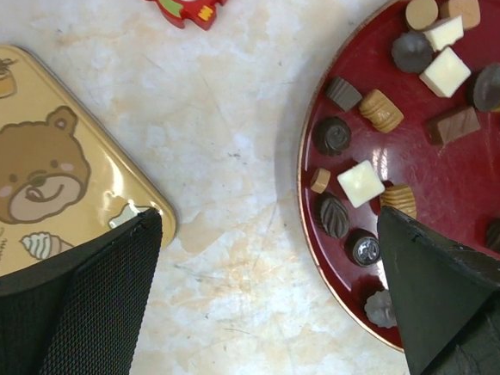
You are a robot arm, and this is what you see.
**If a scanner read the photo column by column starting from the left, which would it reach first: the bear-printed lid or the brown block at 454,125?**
the bear-printed lid

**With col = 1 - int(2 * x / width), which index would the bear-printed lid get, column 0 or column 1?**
column 1

